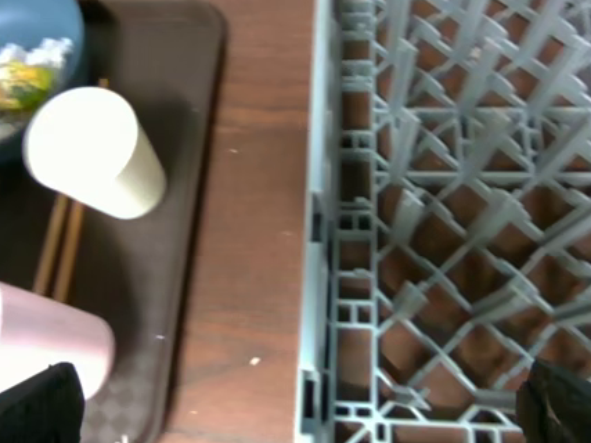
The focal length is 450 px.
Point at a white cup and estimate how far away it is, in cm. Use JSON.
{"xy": [90, 155], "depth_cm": 29.0}
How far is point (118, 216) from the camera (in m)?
0.358
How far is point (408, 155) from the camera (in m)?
0.306
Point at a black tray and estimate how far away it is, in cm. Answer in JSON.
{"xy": [154, 36], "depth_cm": 41.8}
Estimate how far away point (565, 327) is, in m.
0.294
